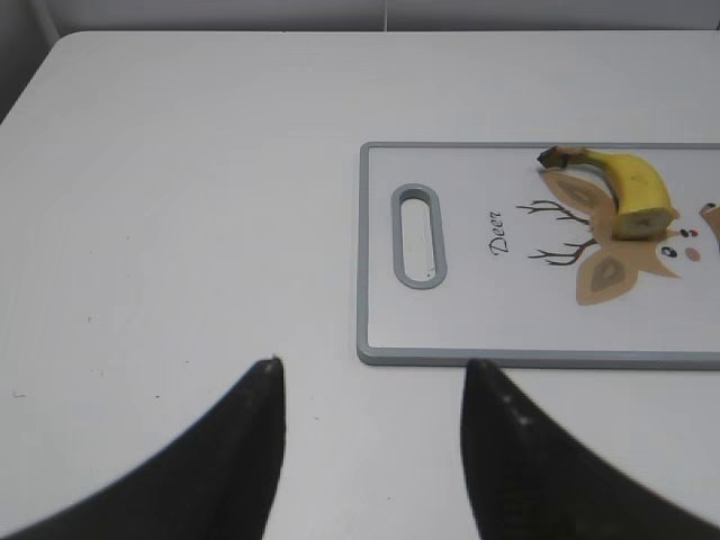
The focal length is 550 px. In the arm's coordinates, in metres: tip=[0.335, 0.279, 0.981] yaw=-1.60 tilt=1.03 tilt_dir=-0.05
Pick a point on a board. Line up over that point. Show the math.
Board: pixel (450, 327)
Going straight down, the gripper lands: below the image
Offset right in the image ≈ 0.065 m
Offset up in the image ≈ 0.151 m
Image right, in the arm's axes = (cos(yaw), sin(yaw)) = (cos(-1.60), sin(-1.60)) = (-0.029, -1.000)
Image up, in the arm's axes = (-sin(yaw), cos(yaw)) = (1.000, -0.029)
Move = offset right · image right + offset up · image up = 0.065 · (-0.029, -1.000) + 0.151 · (1.000, -0.029) = (0.149, -0.069) m
New position = tip + move = (0.335, 0.279) + (0.149, -0.069) = (0.484, 0.210) m
Distance to move = √(0.149² + (-0.069)²) = 0.164 m
Lined up already (within 0.02 m)? 0.164 ≥ 0.02, so no
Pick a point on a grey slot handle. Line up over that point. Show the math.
Grey slot handle: pixel (416, 234)
Going straight down, the gripper lands: below the image
Offset right in the image ≈ 0.047 m
Offset up in the image ≈ 0.241 m
Image right, in the arm's axes = (cos(yaw), sin(yaw)) = (cos(-1.60), sin(-1.60)) = (-0.029, -1.000)
Image up, in the arm's axes = (-sin(yaw), cos(yaw)) = (1.000, -0.029)
Move = offset right · image right + offset up · image up = 0.047 · (-0.029, -1.000) + 0.241 · (1.000, -0.029) = (0.240, -0.054) m
New position = tip + move = (0.335, 0.279) + (0.240, -0.054) = (0.575, 0.225) m
Distance to move = √(0.240² + (-0.054)²) = 0.246 m
Lined up already (within 0.02 m)? 0.246 ≥ 0.02, so no
